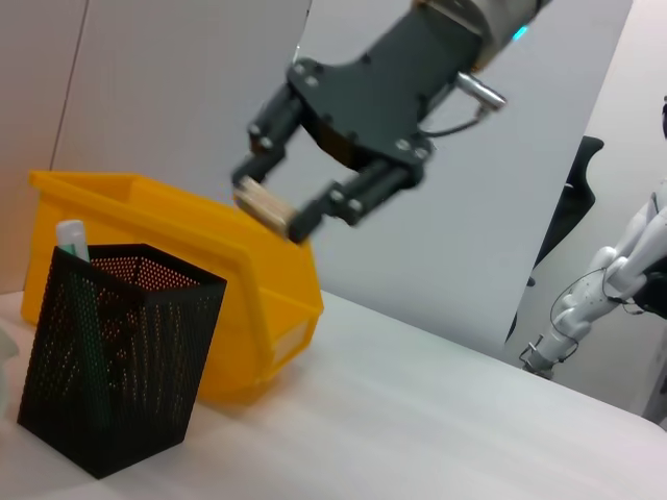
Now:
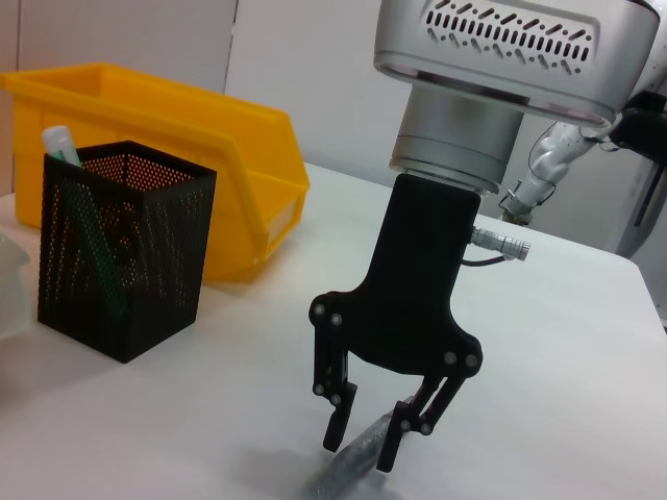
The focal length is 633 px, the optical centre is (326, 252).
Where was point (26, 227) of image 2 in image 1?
[28, 325]
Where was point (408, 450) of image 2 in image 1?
out of view
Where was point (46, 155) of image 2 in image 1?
[56, 248]
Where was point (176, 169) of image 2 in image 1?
[187, 275]
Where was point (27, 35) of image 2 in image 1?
[66, 142]
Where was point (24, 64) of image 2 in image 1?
[58, 166]
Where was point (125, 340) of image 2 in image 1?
[104, 453]
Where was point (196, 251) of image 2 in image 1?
[195, 362]
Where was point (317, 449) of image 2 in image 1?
out of view
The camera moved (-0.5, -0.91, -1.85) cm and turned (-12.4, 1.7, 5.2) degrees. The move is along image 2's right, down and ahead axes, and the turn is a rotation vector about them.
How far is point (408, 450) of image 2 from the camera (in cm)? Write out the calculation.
In image 1: out of view, so can't triangulate
Estimated depth ≈ 36.9 cm
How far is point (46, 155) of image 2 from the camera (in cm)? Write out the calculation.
In image 1: (56, 248)
Lens distortion: small
With the camera's turn undone = (56, 248) rotated by (12.4, -1.7, -5.2) degrees = (22, 134)
Parallax in x = 22 - 46 = -24 px
Pixels from centre = 22 - 326 = -304 px
Depth = (focal length × move right - pixels from centre × move ahead) / parallax = (633 × (-0.5) - (-304) × (-1.85)) / (-24) = (-316.5 - 562.4) / (-24) = -878.9 / (-24) = 36.6 cm
